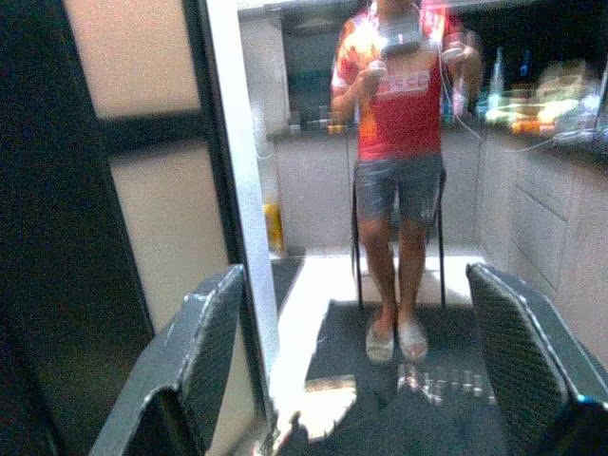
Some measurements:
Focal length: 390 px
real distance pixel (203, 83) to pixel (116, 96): 23.9 cm.
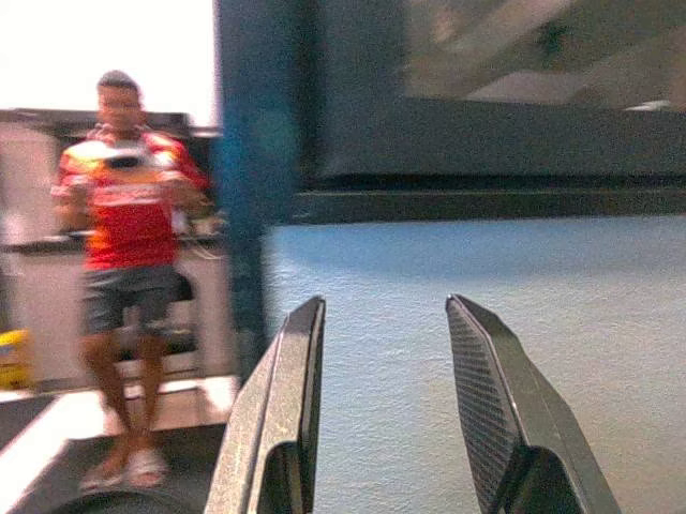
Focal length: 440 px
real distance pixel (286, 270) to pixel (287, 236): 2.6 cm.
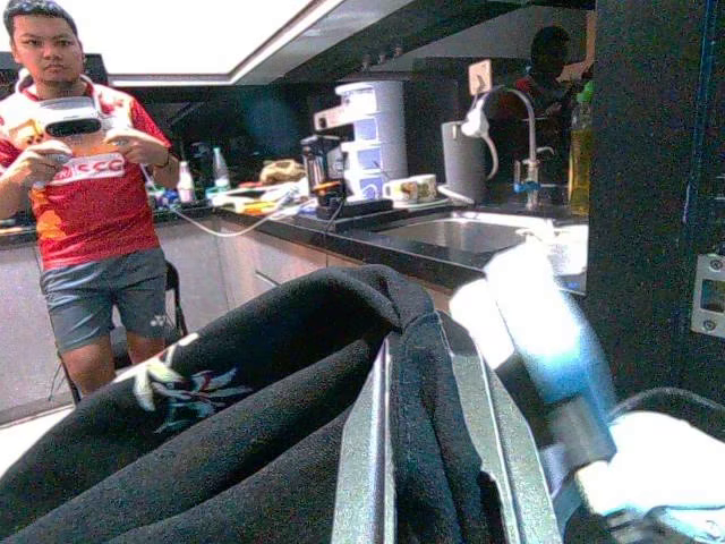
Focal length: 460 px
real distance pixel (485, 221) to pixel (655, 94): 82.1 cm.
